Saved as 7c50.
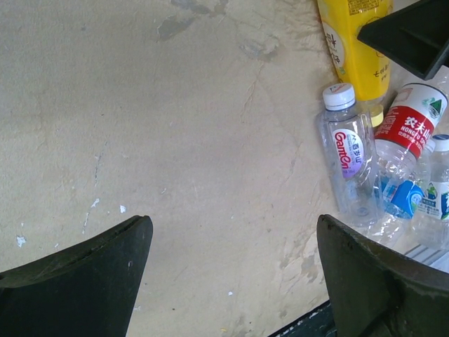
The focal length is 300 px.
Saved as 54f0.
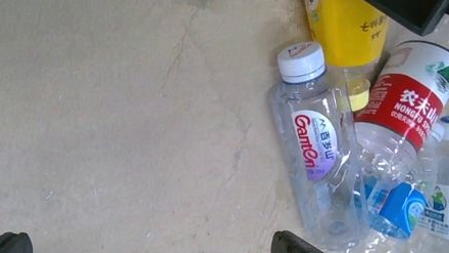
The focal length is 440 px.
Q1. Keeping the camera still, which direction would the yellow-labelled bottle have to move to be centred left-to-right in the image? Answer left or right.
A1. left

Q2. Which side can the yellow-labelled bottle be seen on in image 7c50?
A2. right

